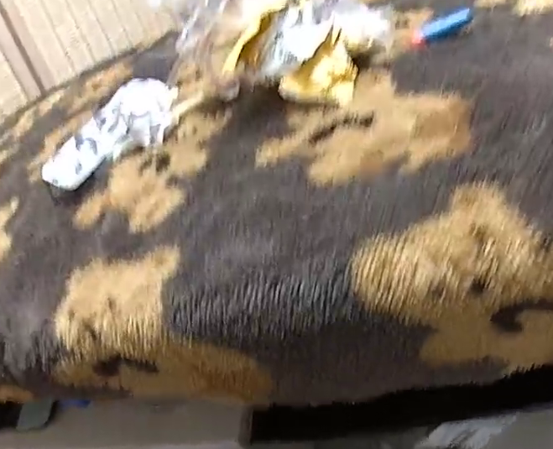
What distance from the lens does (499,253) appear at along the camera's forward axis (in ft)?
0.595

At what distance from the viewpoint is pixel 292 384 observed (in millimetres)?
244

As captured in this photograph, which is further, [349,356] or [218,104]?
[218,104]

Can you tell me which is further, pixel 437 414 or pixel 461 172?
pixel 437 414

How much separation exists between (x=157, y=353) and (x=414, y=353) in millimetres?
122

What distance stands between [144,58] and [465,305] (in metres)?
0.549

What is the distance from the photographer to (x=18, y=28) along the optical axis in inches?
33.26

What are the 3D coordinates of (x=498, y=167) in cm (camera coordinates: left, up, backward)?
(-9.4, 2.7, -20.9)

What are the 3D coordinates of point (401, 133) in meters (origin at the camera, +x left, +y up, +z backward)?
(-0.062, 0.047, -0.257)

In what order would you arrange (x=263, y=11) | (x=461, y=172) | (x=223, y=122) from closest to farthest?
(x=461, y=172) < (x=263, y=11) < (x=223, y=122)

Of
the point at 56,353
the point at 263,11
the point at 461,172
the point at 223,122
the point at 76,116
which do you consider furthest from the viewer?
the point at 76,116

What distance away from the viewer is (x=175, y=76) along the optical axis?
1.598 feet

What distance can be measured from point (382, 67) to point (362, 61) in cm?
2.3

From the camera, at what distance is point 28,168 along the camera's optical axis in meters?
0.477

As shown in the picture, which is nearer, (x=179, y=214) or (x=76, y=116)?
(x=179, y=214)

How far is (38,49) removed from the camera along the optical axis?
0.894 meters

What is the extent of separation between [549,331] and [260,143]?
0.621ft

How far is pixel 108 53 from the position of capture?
42.07 inches

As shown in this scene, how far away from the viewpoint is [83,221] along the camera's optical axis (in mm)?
325

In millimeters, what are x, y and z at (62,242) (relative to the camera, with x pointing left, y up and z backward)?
(139, -6, -315)

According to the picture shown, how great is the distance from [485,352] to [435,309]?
0.041 meters

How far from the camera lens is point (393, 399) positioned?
0.340 m

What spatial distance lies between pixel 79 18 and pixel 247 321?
1.004m
